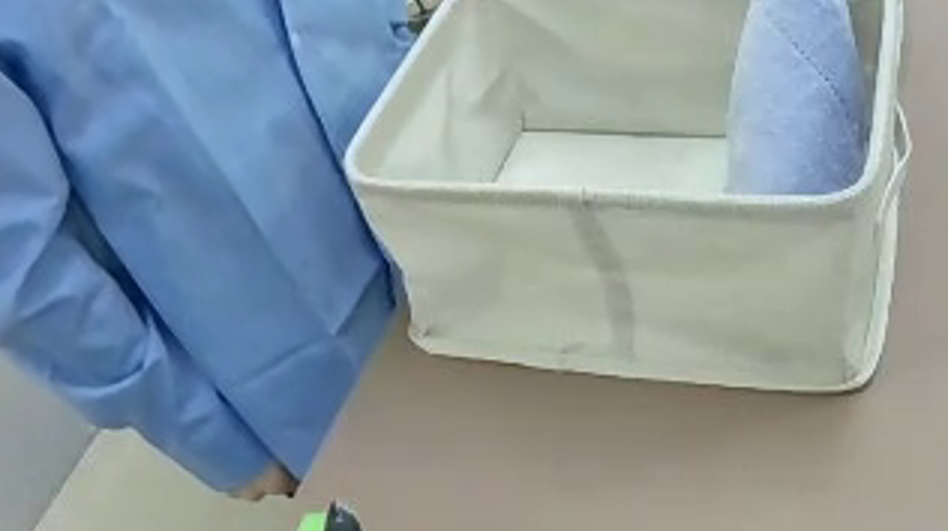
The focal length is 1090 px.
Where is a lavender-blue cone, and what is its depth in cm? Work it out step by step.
Location: (805, 52)
Opposite edges: (742, 39), (856, 39)
Apparent size = 856 - 742 = 114 px
Real size ≈ 6.4 cm
Distance = focal length * real size / apparent size = 1090 * 6.4 / 114 = 61.2 cm
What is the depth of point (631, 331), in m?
0.582
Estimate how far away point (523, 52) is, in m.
0.741
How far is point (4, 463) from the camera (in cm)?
185.4
